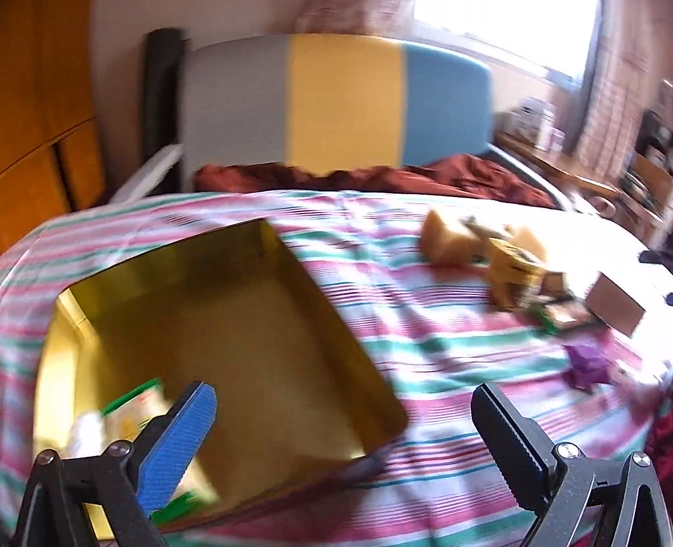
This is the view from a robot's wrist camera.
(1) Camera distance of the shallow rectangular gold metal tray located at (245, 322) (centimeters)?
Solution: 29.8 cm
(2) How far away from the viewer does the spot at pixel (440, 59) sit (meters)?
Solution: 0.878 m
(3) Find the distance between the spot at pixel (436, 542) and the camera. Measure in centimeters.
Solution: 14.2 cm
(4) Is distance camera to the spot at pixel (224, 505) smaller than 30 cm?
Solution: yes
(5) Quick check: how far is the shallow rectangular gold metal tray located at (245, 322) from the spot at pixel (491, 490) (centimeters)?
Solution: 27.3 cm
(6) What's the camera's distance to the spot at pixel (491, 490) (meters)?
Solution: 0.169 m
